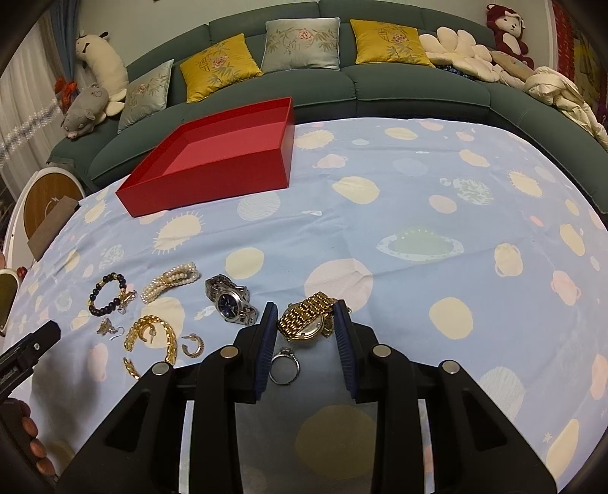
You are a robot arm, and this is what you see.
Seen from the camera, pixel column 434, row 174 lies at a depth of 9.2in.
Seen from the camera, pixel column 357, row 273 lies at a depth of 6.5in.
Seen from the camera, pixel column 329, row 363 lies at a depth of 5.0in.
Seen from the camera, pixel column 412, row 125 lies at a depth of 13.0in.
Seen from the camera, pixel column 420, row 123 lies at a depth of 13.0in.
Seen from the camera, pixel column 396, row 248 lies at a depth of 6.9in.
